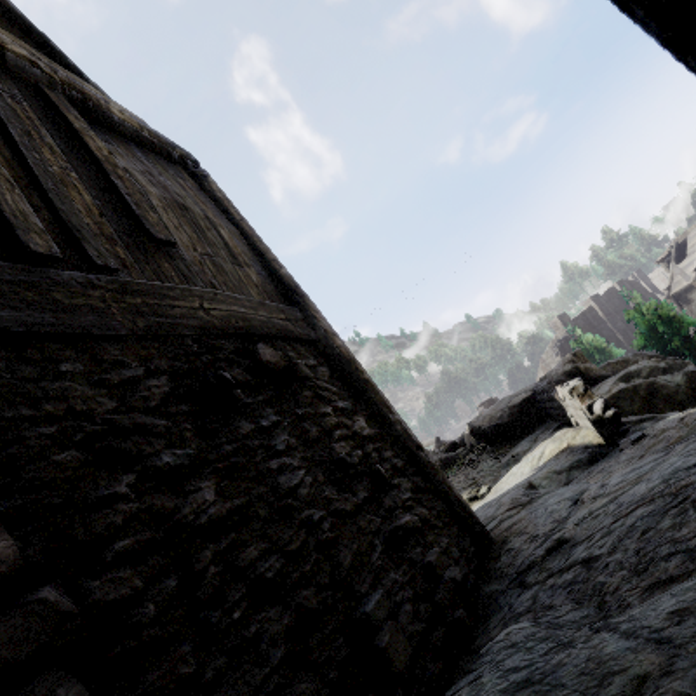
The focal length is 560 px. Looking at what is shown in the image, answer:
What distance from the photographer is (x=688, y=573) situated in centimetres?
266

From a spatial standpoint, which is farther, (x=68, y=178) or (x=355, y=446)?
(x=355, y=446)

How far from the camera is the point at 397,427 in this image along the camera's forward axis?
218 inches

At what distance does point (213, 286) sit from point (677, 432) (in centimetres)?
416

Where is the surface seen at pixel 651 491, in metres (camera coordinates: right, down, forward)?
(2.07, 0.96, 3.81)

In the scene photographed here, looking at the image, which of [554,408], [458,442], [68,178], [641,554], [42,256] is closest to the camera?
[42,256]

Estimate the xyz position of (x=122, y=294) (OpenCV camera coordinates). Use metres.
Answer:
(-1.28, -0.32, 3.24)

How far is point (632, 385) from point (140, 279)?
415 inches

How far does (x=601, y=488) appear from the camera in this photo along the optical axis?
4.79 metres

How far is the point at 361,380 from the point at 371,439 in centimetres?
78

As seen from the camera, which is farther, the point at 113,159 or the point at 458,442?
the point at 458,442

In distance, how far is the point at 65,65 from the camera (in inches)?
207

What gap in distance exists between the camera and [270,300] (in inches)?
212

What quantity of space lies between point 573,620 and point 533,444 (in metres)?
8.54

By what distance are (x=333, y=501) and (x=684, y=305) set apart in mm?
41390

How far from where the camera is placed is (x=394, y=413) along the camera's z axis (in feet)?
18.5

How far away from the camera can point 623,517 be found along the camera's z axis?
3.74 meters

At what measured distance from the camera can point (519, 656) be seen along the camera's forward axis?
2.63 metres

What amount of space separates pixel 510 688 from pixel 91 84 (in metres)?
6.03

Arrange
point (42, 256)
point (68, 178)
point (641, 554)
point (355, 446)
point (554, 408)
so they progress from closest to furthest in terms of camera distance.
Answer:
point (42, 256) < point (641, 554) < point (68, 178) < point (355, 446) < point (554, 408)

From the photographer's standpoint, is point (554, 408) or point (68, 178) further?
point (554, 408)

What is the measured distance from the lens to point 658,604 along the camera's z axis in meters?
2.35

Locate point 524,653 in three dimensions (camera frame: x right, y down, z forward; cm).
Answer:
(80, 136, 264)
